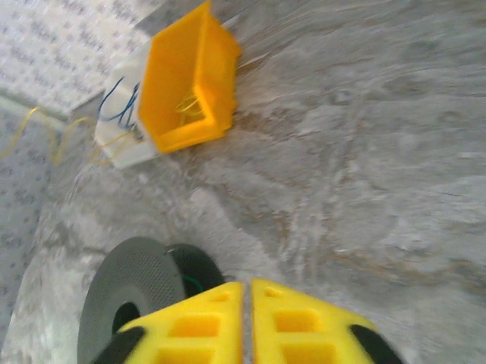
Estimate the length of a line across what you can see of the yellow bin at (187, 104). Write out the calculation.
Physical size ≈ 13.3 cm
Opposite edges: (145, 73), (235, 81)
Apparent size = √((235 - 145)² + (81 - 73)²) = 90 px
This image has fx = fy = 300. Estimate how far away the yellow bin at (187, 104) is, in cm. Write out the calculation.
Depth = focal length × physical size / apparent size = 300 × 13.3 / 90 = 44.3 cm
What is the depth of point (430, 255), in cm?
22.7
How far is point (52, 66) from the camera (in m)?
0.66
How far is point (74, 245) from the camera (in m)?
0.59
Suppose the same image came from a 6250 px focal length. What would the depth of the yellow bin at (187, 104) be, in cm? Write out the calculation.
Depth = focal length × physical size / apparent size = 6250 × 13.3 / 90 = 923.6 cm
